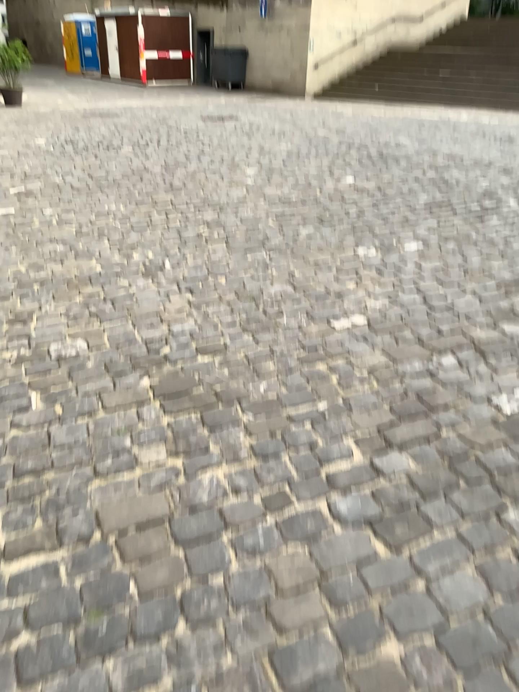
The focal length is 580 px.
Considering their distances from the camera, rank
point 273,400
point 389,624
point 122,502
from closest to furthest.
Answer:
point 389,624 → point 122,502 → point 273,400

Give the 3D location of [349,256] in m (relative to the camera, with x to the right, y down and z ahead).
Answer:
(0.60, -0.60, 3.95)

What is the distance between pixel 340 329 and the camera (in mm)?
2977

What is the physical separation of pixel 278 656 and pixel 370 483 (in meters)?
0.69

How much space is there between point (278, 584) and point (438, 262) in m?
2.78

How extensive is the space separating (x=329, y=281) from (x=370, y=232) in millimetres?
1091

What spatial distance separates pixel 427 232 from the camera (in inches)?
175

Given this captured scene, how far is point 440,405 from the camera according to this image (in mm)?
2354

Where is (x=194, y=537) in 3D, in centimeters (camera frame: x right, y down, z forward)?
(-20, 59, 175)

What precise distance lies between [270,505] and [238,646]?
1.63ft

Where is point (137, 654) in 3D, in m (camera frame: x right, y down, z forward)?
(-0.30, 0.76, 1.42)

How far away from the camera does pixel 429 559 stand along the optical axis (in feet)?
5.49

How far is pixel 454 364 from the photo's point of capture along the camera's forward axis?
2643mm

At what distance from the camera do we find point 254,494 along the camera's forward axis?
6.27 ft

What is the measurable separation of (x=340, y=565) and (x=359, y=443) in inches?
22.6

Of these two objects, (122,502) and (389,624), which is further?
(122,502)

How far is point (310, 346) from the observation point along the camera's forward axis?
2824mm

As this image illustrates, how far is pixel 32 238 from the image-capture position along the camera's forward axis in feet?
13.9

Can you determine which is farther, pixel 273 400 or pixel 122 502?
pixel 273 400

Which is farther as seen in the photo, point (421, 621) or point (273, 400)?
point (273, 400)

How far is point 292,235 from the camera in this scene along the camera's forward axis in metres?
4.38

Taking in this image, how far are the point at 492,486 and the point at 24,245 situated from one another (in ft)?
11.3

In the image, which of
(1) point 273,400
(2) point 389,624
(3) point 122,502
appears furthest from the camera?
(1) point 273,400
